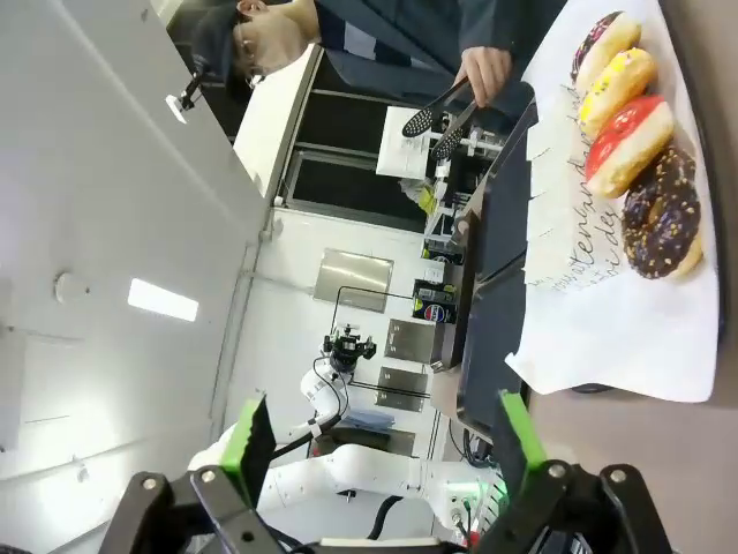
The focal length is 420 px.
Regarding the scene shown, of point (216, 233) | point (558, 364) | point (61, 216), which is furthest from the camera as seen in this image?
point (216, 233)

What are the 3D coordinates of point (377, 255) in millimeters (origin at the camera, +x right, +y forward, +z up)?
(89, 4790, 339)

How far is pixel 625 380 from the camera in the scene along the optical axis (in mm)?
255

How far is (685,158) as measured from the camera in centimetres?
20.0

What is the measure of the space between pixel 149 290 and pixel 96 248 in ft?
2.14

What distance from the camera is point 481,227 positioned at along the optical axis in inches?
36.67

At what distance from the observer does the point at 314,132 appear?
463.9 centimetres

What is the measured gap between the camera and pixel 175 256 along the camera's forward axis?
10.175ft

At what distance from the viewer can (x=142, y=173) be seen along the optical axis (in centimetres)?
250.4

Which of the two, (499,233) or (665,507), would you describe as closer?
(665,507)

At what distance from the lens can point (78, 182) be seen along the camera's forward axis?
1952mm

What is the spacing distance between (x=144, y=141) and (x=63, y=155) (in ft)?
2.39

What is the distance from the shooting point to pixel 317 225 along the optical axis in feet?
15.60

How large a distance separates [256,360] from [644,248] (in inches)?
189.05

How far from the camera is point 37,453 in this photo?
5.742 feet

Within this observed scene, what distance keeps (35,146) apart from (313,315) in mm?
3528

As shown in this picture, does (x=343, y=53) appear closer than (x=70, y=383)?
Yes

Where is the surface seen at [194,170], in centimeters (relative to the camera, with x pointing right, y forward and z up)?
(-141.4, 307.5, 92.5)

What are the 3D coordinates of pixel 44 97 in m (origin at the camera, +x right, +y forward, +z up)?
(-1.677, 1.515, 0.966)

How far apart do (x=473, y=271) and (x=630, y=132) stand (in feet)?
2.38

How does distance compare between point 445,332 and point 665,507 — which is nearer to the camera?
point 665,507

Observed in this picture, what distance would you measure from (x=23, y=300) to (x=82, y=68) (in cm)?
131.0

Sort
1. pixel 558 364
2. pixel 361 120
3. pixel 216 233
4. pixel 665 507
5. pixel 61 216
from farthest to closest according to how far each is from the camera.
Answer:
pixel 361 120, pixel 216 233, pixel 61 216, pixel 558 364, pixel 665 507
